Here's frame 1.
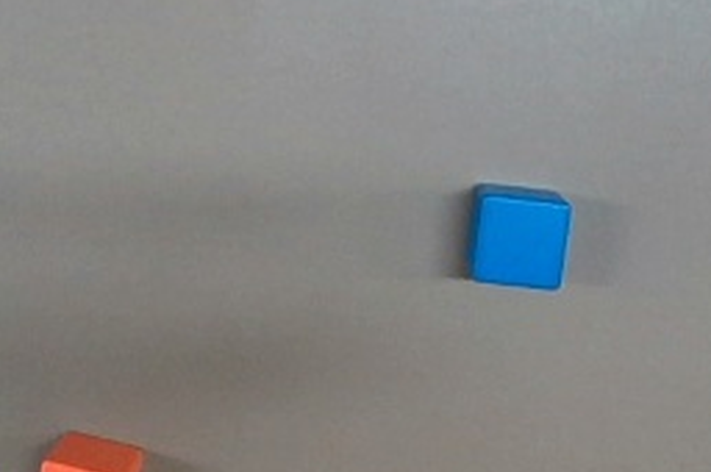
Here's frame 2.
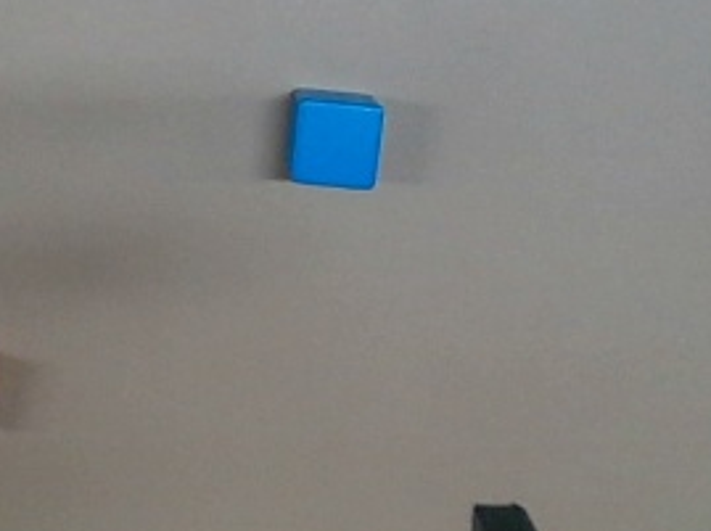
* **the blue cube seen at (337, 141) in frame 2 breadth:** 5.5 centimeters
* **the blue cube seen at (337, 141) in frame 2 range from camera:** 58.9 centimeters
